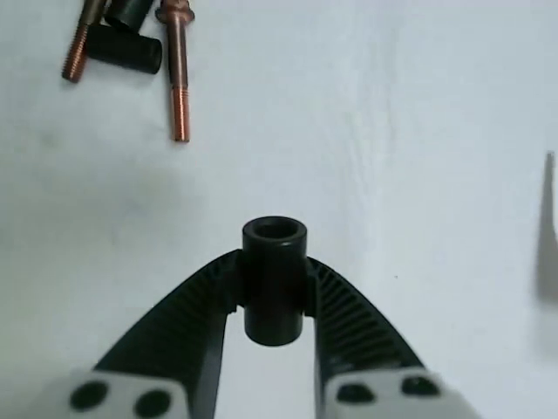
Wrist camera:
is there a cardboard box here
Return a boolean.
false
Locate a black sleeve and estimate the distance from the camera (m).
column 275, row 293, 0.126 m
